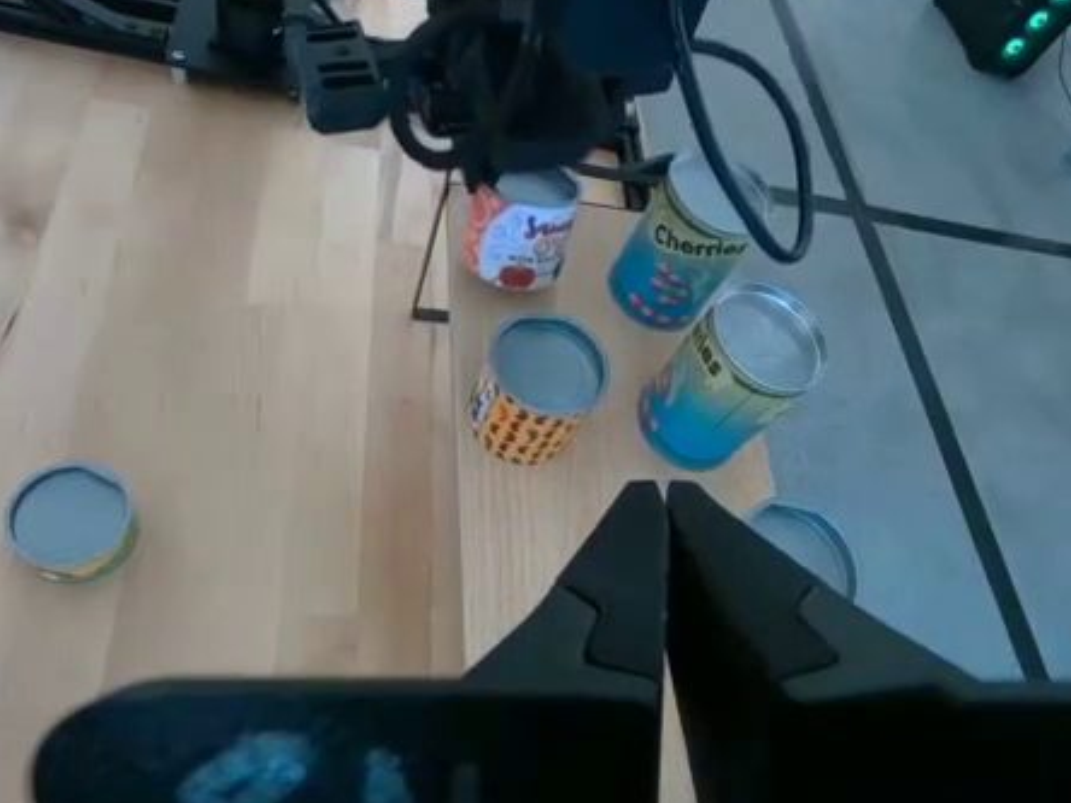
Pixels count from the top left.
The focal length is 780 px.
Is the blue-green can seen at (734,372) on the right-hand or left-hand side of the yellow-orange can seen at (536,384) in this picture? -> right
Please say whether the blue-green can seen at (734,372) is too wide for gripper fingers that open to 110 mm. Write 1 for yes and 0 for no. -> 0
In the image, to move the yellow-orange can seen at (536,384) to the blue can seen at (676,254), is the direction down or up? -> up
